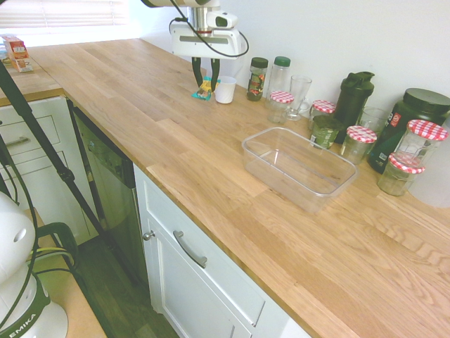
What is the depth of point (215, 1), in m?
0.688
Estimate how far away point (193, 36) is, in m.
0.755
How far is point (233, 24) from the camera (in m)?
0.701
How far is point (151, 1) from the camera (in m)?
0.638
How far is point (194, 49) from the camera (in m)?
0.770
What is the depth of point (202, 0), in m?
0.611
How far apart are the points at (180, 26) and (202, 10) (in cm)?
9.0
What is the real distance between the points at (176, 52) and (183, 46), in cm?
3.2
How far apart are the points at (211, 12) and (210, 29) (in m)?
0.044
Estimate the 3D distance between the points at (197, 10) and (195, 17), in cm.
1.6
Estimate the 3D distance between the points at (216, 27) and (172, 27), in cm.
14.5
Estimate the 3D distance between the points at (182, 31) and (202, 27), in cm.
6.6
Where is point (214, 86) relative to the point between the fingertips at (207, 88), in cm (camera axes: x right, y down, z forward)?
2.0, 0.0, -2.2
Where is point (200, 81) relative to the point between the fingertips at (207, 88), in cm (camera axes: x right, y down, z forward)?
-2.2, -1.6, -1.6
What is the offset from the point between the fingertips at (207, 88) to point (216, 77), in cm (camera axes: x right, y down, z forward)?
2.6, -2.2, -3.0
